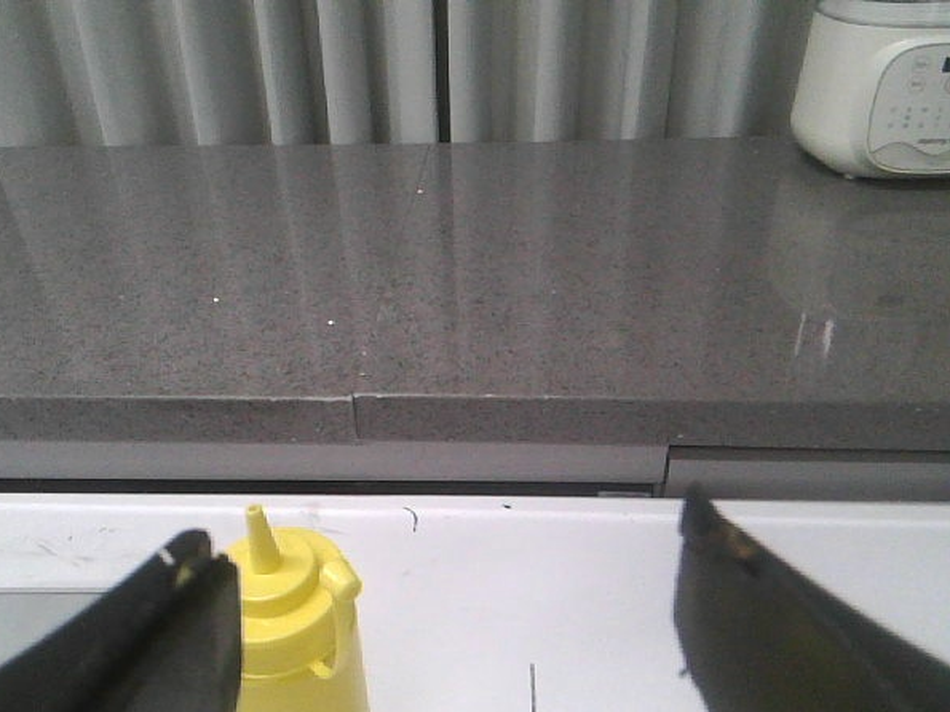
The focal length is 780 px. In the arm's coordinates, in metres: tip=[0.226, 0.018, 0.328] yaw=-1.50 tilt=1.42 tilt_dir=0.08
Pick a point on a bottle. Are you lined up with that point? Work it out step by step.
Bottle: pixel (304, 711)
Going straight down, the gripper lands: below the picture
Offset right in the picture ~ -0.073 m
Offset up in the picture ~ 0.119 m
Picture right, in the arm's axes = (cos(yaw), sin(yaw)) = (cos(-1.50), sin(-1.50)) = (0.071, -0.997)
Picture up, in the arm's axes = (-sin(yaw), cos(yaw)) = (0.997, 0.071)
Move = offset right * picture right + offset up * picture up = -0.073 * (0.071, -0.997) + 0.119 * (0.997, 0.071) = (0.113, 0.081) m
New position = tip + move = (0.226, 0.018) + (0.113, 0.081) = (0.339, 0.099) m
Distance to move = sqrt(0.113**2 + 0.081**2) = 0.139 m
Lined up (within 0.02 m)? 0.139 >= 0.02, so no
